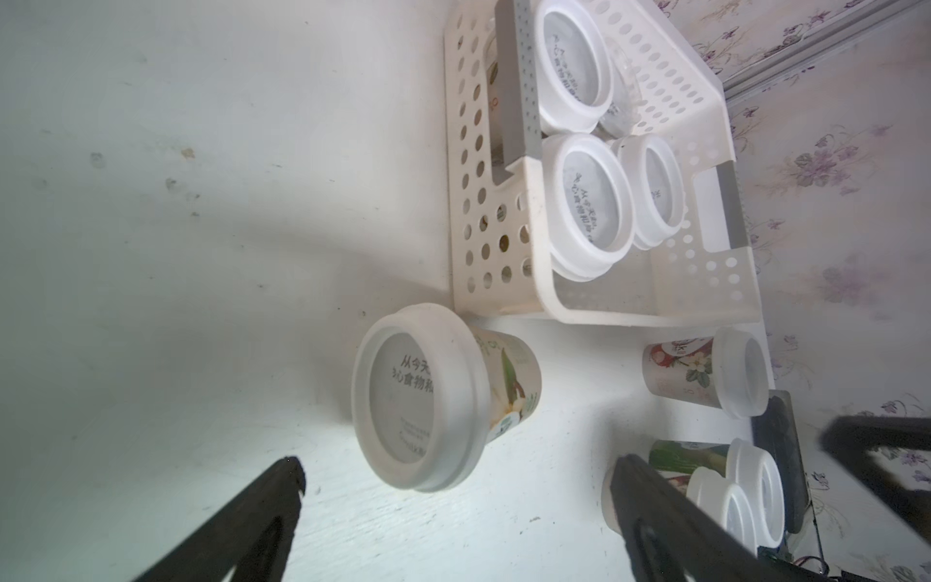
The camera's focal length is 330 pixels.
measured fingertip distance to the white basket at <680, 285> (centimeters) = 33.6
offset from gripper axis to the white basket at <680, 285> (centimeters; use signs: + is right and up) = 22.8, -6.3
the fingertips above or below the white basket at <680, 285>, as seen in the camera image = below
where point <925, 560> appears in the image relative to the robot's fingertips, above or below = below
